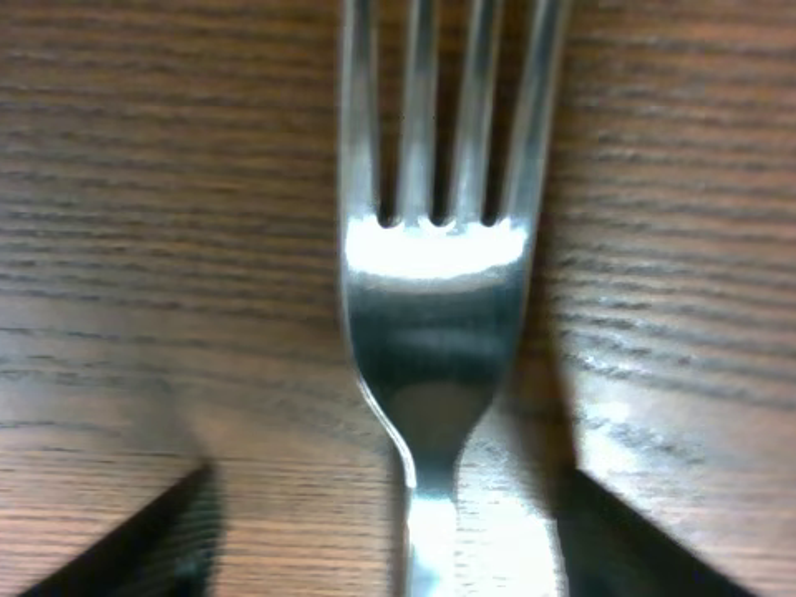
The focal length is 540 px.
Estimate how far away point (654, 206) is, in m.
0.07
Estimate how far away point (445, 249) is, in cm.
7.3
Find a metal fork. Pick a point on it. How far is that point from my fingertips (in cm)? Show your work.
Where the fingertips would meet: at (380, 494), depth: about 9.5 cm
Metal fork: at (431, 274), depth: about 7.4 cm
Ahead = object depth - fingertip depth = 7.4 - 9.5 = -2.1 cm
Right of the fingertips: about 0.7 cm
Down from the fingertips: about -3.8 cm
Straight-line distance = sqrt(ahead^2 + right^2 + down^2) = sqrt((-2.1)^2 + 0.7^2 + (-3.8)^2) = 4.4 cm
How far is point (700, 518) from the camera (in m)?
0.10
